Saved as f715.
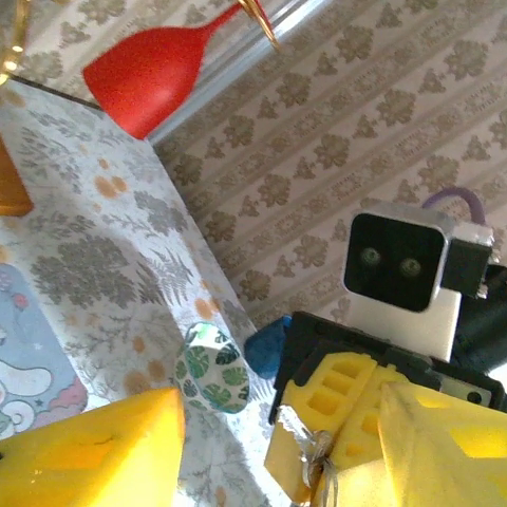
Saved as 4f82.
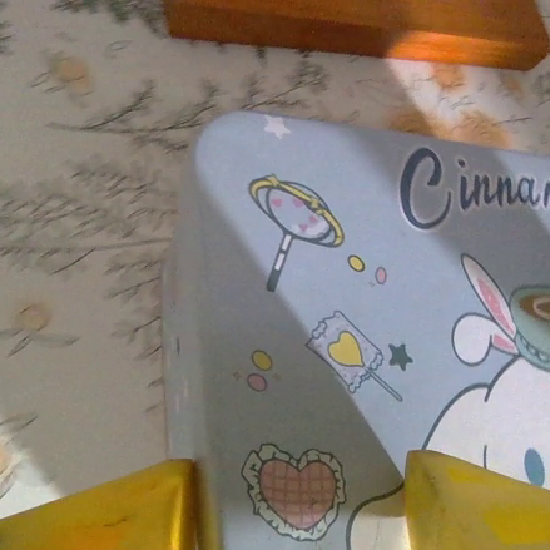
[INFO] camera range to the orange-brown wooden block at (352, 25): 8.5 in
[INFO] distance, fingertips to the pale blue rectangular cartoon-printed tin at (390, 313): 1.5 in
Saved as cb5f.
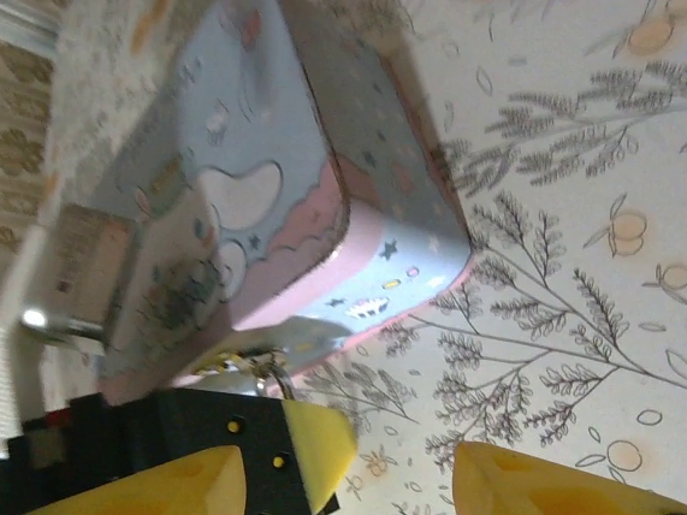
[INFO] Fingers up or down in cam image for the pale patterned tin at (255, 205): Up
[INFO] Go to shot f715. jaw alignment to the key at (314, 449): 0.4 in to the right and 1.5 in down
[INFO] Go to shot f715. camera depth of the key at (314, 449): 5.0 in
